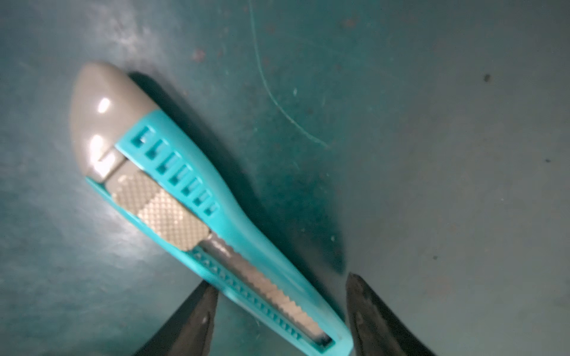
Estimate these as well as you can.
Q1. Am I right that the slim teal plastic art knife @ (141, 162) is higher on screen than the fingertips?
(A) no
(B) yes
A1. B

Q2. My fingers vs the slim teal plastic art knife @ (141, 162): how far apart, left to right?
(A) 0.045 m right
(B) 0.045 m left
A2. B

